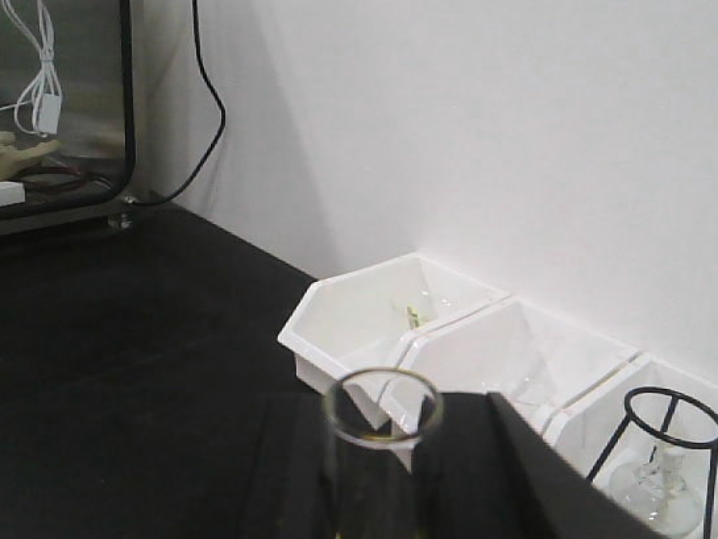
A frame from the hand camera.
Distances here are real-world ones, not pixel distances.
line length the spot at pixel (x=434, y=274) to the spot at pixel (x=708, y=148): 0.359m
distance the spot at pixel (x=90, y=7) to the spot at pixel (x=181, y=402): 0.643m
distance from the spot at pixel (x=220, y=91) to the spot at pixel (x=613, y=79): 0.680m
the spot at pixel (x=302, y=245)/the spot at pixel (x=708, y=148) farther from lens: the spot at pixel (x=302, y=245)
depth diff the spot at pixel (x=90, y=7) - the spot at pixel (x=181, y=402): 0.280m
the spot at pixel (x=220, y=91) depth estimate: 1.107m
estimated depth of the spot at pixel (x=613, y=79): 0.648m
the spot at pixel (x=434, y=274) z distance from camera: 0.853m
